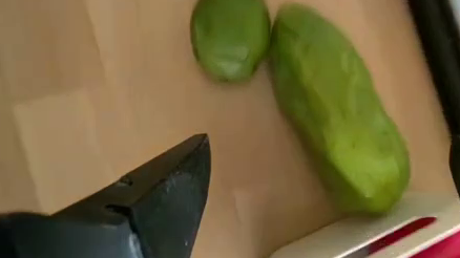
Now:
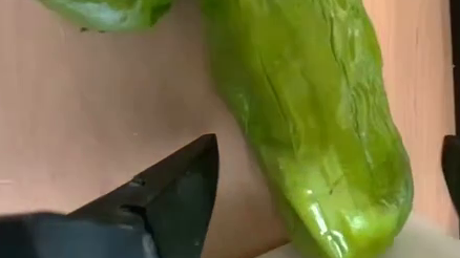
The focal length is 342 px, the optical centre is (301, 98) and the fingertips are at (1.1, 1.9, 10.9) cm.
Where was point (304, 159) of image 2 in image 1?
[335, 128]
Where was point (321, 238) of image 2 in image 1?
[352, 178]
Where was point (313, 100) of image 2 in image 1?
[334, 96]
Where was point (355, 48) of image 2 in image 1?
[353, 68]
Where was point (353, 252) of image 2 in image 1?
[375, 188]
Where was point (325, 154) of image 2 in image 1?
[346, 125]
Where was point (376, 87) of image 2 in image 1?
[369, 88]
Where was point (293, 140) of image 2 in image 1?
[328, 118]
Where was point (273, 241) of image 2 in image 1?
[327, 220]
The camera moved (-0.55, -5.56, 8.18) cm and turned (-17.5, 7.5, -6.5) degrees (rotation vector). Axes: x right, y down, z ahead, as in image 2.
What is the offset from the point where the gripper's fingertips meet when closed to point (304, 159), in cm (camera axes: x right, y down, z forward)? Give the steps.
Same point in image 1: (335, 128)
Lens distortion: small
Without the rotation = (335, 128) rotated by (17.5, -7.5, 6.5) degrees = (292, 24)
Shift in y = 24 - 159 = -135 px
Pixels from centre = 24 - 98 = -74 px
Depth = (focal length · move down - pixels from centre · move ahead) / shift = (342 · (-5.56) - (-74) · 8.18) / (-135) = (-1901.52 - (-605.32)) / (-135) = -1296.2 / (-135) = 9.6 cm
Right of the camera = (x - centre x) · depth / focal length = (304 - 301) · 9.6 / 342 = 0.1 cm
Down from the camera = (y - centre y) · depth / focal length = (159 - 98) · 9.6 / 342 = 1.7 cm
From the fingertips = (right, down, depth) - fingertips = (0.1, 1.7, 9.6) - (1.1, 1.9, 10.9) = (-1.0, -0.2, -1.3) cm
Would the fingertips close on that exact spot? yes
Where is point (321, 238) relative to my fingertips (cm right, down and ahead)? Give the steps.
Same point in image 1: (352, 178)
Lens distortion: small
Without the rotation = (352, 178) rotated by (17.5, -7.5, 6.5) degrees = (303, 74)
Shift in y = 74 - 238 = -164 px
Pixels from centre = 74 - 98 = -24 px
Depth = (focal length · move down - pixels from centre · move ahead) / shift = (342 · (-5.56) - (-24) · 8.18) / (-164) = (-1901.52 - (-196.32)) / (-164) = -1705.2 / (-164) = 10.4 cm
Right of the camera = (x - centre x) · depth / focal length = (321 - 301) · 10.4 / 342 = 0.6 cm
Down from the camera = (y - centre y) · depth / focal length = (238 - 98) · 10.4 / 342 = 4.3 cm
From the fingertips = (right, down, depth) - fingertips = (0.6, 4.3, 10.4) - (1.1, 1.9, 10.9) = (-0.5, 2.4, -0.5) cm
Would the fingertips close on that exact spot? no
